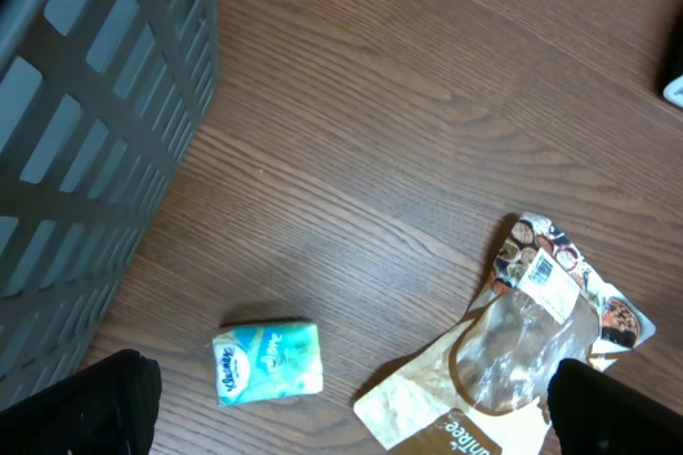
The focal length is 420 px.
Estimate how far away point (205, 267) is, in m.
0.324
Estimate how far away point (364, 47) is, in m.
0.356
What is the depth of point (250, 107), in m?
0.336
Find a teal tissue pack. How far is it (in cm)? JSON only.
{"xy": [268, 362], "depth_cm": 29.9}
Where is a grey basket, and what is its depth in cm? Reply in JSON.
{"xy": [77, 72], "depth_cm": 12.2}
